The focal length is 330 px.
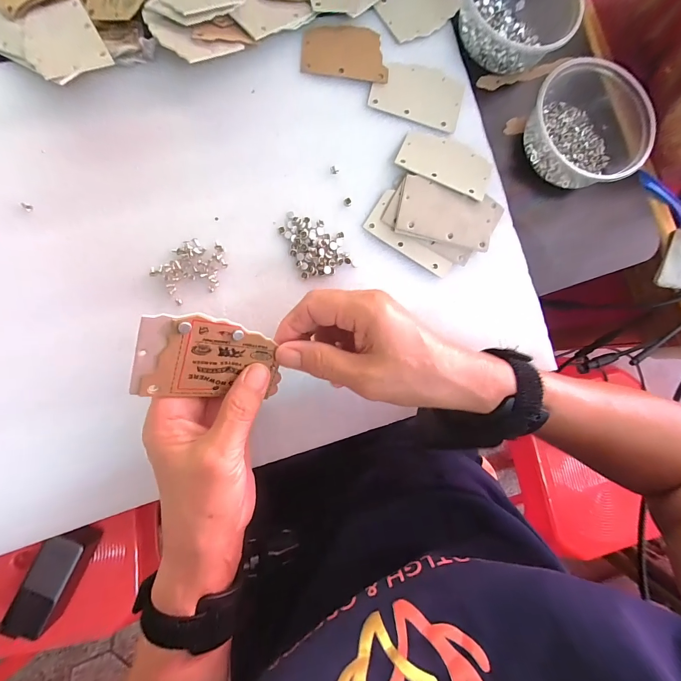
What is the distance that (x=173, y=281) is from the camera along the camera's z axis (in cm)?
27.2

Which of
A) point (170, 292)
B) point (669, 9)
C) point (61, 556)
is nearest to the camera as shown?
point (170, 292)

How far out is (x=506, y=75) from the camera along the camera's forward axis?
330mm

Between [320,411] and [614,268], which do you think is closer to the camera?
[320,411]

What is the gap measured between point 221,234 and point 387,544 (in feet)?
1.003

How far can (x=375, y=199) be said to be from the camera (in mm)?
297

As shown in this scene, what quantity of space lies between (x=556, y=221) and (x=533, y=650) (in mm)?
341

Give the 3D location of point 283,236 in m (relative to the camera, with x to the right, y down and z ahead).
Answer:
(-0.049, -0.089, 0.286)

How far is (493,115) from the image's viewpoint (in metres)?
0.334

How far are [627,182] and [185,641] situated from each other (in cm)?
55.2

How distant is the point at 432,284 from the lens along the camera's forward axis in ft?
0.968

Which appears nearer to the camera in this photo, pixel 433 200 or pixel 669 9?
pixel 433 200

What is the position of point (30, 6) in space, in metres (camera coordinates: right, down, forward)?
(-0.255, -0.275, 0.274)

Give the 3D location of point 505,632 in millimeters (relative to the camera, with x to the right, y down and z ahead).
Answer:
(85, 150, 171)

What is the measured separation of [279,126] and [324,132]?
0.132 feet

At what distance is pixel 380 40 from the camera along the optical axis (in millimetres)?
311

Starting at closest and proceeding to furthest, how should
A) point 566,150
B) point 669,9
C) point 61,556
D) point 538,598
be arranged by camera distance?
point 538,598, point 566,150, point 669,9, point 61,556

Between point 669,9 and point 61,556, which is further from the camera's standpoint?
point 61,556

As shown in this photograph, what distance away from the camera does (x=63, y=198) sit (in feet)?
0.871

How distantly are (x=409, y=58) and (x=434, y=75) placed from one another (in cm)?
2.8

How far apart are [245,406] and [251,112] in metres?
0.259

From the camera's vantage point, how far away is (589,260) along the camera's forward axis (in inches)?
13.13

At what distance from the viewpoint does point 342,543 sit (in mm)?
298
